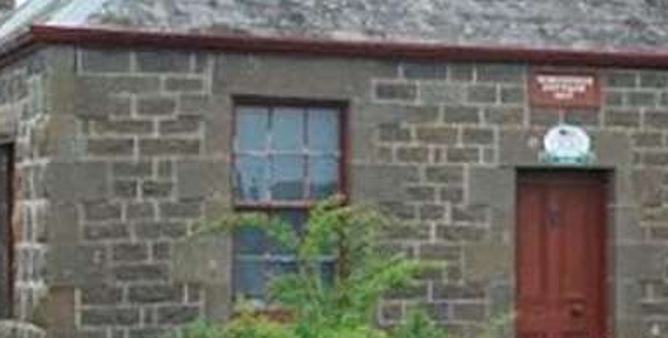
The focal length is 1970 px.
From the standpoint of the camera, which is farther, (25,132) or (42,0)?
(42,0)

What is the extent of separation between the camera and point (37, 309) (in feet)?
49.9

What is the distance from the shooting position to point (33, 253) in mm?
15360

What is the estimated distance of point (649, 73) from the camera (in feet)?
54.9

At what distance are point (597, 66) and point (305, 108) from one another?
8.39 feet

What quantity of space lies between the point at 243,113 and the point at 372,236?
1.53 m

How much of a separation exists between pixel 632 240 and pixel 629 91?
1.27m

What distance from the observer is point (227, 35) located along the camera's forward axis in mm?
15380

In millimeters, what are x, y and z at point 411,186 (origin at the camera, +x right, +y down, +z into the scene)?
(630, 141, 16073)

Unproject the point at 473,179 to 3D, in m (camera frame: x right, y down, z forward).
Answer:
(1.15, 0.09, 16.24)

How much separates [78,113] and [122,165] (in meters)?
0.53

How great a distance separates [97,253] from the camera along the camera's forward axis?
49.5ft

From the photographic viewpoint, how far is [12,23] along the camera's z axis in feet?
62.4

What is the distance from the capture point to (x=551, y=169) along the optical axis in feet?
54.4

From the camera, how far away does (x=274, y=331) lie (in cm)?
1212

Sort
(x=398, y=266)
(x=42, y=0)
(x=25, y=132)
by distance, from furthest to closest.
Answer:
1. (x=42, y=0)
2. (x=25, y=132)
3. (x=398, y=266)

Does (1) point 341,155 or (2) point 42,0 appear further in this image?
(2) point 42,0

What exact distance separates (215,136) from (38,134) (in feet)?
4.48

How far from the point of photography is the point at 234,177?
1567 cm

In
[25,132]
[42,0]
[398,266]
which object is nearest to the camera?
[398,266]

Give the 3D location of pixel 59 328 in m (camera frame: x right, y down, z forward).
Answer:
(-2.08, 1.21, 15.02)

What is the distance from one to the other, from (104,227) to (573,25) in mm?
4499
